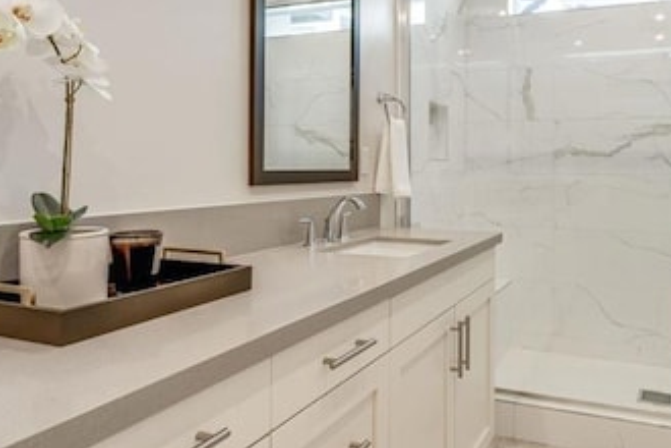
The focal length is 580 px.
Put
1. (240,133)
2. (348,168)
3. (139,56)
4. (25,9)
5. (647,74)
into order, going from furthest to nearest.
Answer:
(647,74), (348,168), (240,133), (139,56), (25,9)

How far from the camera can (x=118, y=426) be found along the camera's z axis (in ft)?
2.23

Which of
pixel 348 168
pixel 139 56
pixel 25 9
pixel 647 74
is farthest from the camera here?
pixel 647 74

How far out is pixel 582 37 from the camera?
277 cm

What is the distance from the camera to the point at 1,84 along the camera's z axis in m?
1.11

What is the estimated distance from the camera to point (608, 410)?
2.25 m

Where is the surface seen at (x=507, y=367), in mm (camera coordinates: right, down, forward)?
(832, 677, 2770)

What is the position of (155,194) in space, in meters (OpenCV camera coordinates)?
(-0.40, -0.07, 1.41)

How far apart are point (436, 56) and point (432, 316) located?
174 cm

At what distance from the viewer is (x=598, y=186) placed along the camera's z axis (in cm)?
281

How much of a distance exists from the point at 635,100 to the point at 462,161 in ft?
3.04

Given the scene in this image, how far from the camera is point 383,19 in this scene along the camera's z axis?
241 cm

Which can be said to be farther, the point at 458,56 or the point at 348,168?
the point at 458,56

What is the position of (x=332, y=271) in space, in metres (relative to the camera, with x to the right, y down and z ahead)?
(0.00, 0.11, 1.39)

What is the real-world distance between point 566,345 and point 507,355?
342 millimetres

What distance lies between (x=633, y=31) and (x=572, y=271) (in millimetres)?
1258

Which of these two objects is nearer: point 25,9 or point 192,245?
point 25,9

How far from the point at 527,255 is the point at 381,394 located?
6.56ft

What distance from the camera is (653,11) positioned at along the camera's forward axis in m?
2.52

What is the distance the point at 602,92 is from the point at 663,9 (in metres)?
0.48

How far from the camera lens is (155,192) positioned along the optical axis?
4.62 ft

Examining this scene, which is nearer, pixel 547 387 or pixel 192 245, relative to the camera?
pixel 192 245

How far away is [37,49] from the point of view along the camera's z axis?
1.04 meters
